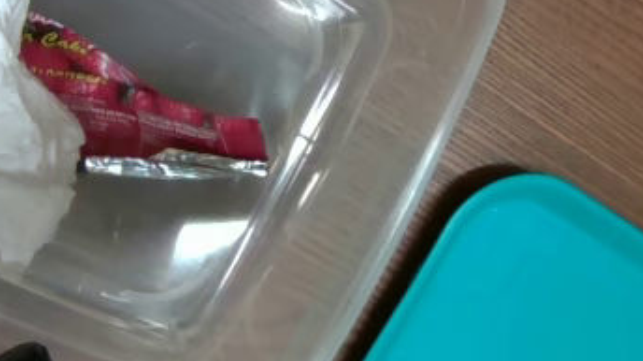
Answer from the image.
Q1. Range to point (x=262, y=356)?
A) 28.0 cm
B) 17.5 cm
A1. A)

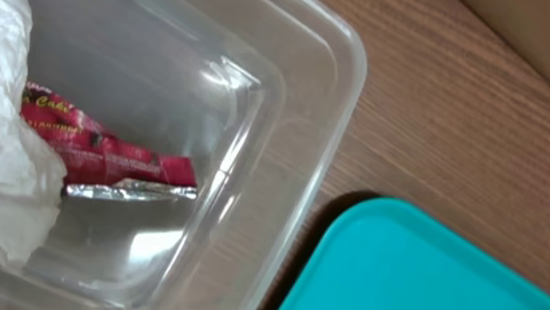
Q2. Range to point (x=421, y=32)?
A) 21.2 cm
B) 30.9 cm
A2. B)

